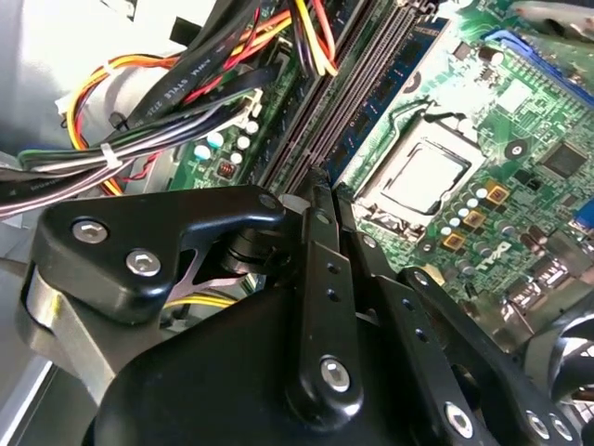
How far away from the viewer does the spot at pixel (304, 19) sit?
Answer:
I'd say 99 mm.
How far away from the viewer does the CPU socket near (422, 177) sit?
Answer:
I'd say 196 mm.
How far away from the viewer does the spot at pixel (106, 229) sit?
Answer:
I'd say 74 mm.
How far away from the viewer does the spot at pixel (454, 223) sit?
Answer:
I'd say 212 mm.
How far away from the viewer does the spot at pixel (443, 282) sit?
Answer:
I'd say 233 mm.
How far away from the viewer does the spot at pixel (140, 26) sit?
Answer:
I'd say 114 mm.
